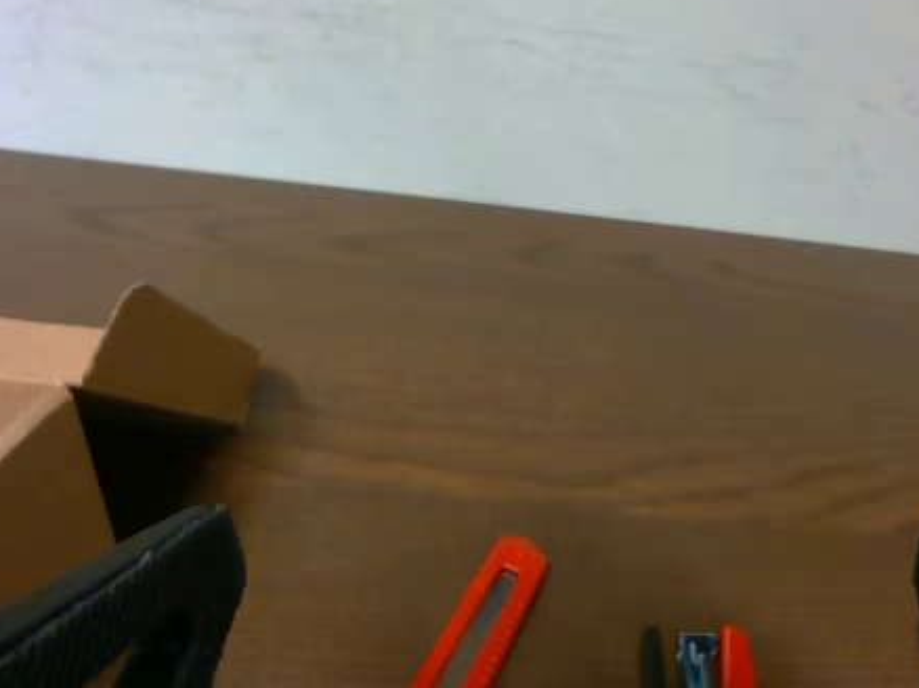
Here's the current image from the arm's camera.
I need the distance from the fingertips to the box at (3,510). I need it in cm.
Answer:
16.4 centimetres
